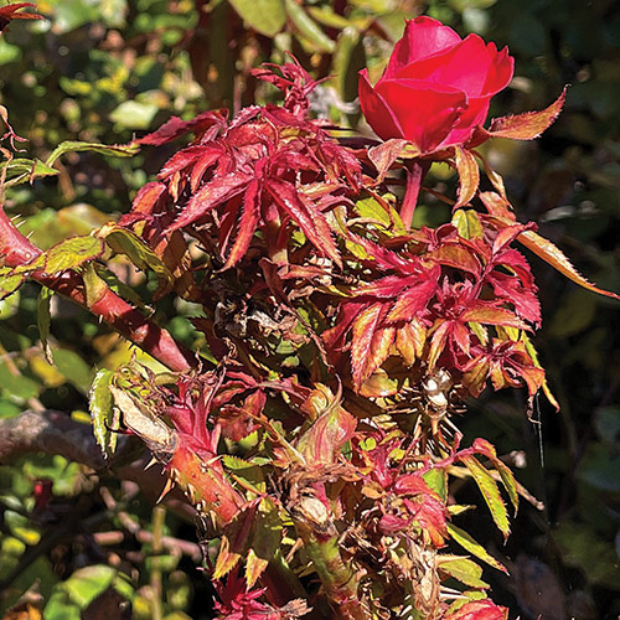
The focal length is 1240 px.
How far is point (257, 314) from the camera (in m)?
0.419
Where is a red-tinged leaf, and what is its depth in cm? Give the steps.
Location: (184, 128)
Edge pixels: (137, 141), (226, 114)
Span in pixels = sqrt((226 - 137)**2 + (141 - 114)**2) = 93 px
Actual span ~ 3.5 cm
Distance from the camera = focal length * actual span / span in pixels = 1240 * 3.5 / 93 = 46.7 cm
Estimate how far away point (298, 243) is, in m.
0.425
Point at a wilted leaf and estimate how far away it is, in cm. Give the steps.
Location: (527, 122)
Edge pixels: (491, 135), (563, 106)
Span in pixels = sqrt((563 - 491)**2 + (135 - 106)**2) = 78 px
Actual span ~ 2.8 cm
Distance from the camera = focal length * actual span / span in pixels = 1240 * 2.8 / 78 = 44.5 cm
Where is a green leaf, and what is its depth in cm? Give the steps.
Location: (92, 148)
Edge pixels: (50, 154), (139, 148)
Span in pixels = sqrt((139 - 50)**2 + (154 - 148)**2) = 89 px
Actual span ~ 3.3 cm
Distance from the camera = focal length * actual span / span in pixels = 1240 * 3.3 / 89 = 46.0 cm
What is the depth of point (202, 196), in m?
0.392
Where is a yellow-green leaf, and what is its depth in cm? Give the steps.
Location: (103, 412)
Edge pixels: (101, 370), (107, 456)
Span in pixels = sqrt((107 - 101)**2 + (456 - 370)**2) = 86 px
Actual span ~ 2.8 cm
Distance from the camera = focal length * actual span / span in pixels = 1240 * 2.8 / 86 = 40.4 cm
